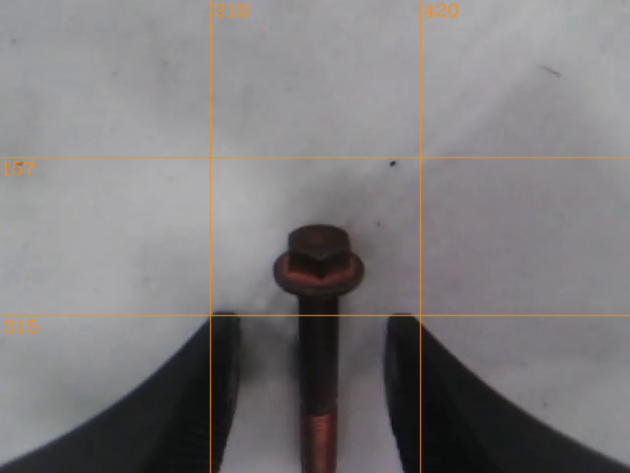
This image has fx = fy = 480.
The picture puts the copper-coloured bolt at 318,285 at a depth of 101 millimetres.
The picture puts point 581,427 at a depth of 149 millimetres.
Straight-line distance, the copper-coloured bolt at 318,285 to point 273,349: 35 millimetres.
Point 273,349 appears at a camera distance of 127 millimetres.
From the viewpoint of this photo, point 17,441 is 126 millimetres away.
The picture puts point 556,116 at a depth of 117 millimetres.
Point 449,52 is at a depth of 109 millimetres.
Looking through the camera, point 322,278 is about 101 millimetres away.
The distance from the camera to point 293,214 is 116 millimetres.
